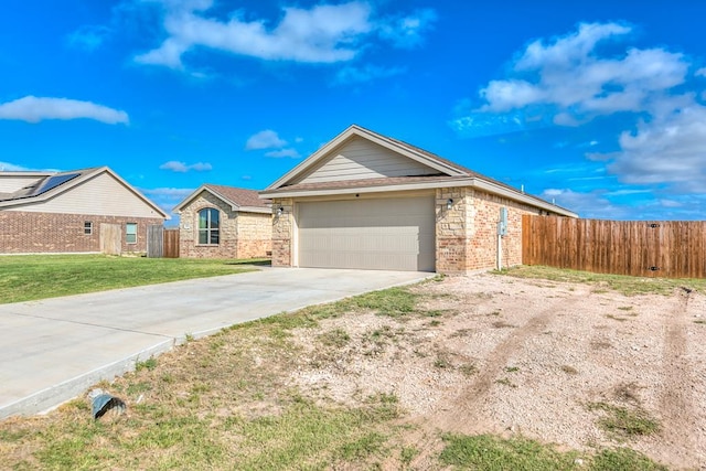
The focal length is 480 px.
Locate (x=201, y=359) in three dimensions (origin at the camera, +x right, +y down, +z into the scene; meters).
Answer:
(-1.72, 1.40, 5.45)

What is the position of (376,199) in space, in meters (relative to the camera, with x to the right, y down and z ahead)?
(0.72, -1.10, 14.54)

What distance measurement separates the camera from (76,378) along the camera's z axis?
445cm

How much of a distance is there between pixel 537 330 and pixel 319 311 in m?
3.32

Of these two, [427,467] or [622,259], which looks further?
[622,259]

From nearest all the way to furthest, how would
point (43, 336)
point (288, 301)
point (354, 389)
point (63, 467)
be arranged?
point (63, 467) → point (354, 389) → point (43, 336) → point (288, 301)

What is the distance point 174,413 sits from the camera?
4293mm

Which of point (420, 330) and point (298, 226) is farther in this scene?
point (298, 226)

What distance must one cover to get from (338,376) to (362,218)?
9764 mm

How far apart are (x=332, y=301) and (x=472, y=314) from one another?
249 cm

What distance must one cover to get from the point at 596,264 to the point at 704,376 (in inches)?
490

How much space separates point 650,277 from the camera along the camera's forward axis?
51.1 ft

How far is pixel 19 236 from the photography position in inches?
1102

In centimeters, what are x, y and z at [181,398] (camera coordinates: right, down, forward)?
(-163, 155, 458)

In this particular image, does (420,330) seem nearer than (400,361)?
No

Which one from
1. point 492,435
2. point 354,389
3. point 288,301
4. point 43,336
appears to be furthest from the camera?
point 288,301

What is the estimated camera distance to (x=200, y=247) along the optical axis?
25.3 meters

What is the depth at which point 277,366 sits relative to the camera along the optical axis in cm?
548

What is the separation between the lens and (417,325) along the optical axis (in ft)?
23.1

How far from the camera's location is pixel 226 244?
24.4m

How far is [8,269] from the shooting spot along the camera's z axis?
16641 mm

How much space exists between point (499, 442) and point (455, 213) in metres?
9.64

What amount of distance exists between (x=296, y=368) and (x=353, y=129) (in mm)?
10841
